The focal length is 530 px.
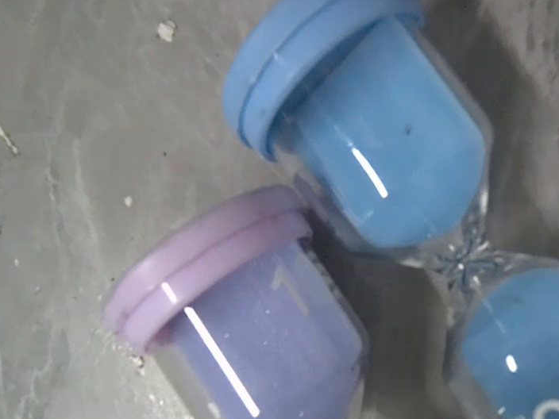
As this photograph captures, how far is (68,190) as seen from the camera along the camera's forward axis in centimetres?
15.0

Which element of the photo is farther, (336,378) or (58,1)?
(58,1)

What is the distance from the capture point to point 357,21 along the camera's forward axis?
0.313 ft

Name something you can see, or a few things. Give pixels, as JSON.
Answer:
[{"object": "blue hourglass", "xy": [477, 266]}]

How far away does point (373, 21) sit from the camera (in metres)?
0.098

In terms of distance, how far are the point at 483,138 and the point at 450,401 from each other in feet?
0.192

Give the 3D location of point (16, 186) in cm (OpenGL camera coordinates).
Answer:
(-6.7, 0.4, -15.4)

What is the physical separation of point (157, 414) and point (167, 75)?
3.15 inches

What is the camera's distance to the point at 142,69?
14.6 centimetres

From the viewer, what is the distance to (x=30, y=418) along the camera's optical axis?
0.486 ft

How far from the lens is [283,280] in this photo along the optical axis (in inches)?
3.92

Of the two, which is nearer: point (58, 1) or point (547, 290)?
point (547, 290)

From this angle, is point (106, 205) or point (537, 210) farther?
point (106, 205)

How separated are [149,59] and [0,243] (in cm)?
6.0

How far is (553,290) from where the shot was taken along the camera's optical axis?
0.288 feet

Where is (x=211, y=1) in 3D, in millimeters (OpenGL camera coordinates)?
(-15, 46, -143)

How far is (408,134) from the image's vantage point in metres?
0.097

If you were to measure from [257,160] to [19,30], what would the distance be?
0.071m
